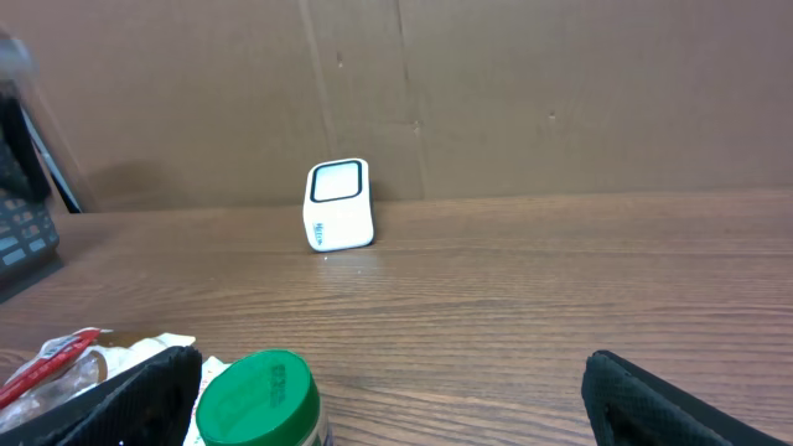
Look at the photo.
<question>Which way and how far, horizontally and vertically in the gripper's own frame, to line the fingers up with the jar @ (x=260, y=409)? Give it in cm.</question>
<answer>To line the gripper up with the jar @ (x=260, y=409) in its own frame, it should move 7.2 centimetres to the left and 11.3 centimetres down.</answer>
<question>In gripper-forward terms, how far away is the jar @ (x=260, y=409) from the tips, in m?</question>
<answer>The fingertips would come level with the jar @ (x=260, y=409) after a forward move of 0.083 metres.</answer>
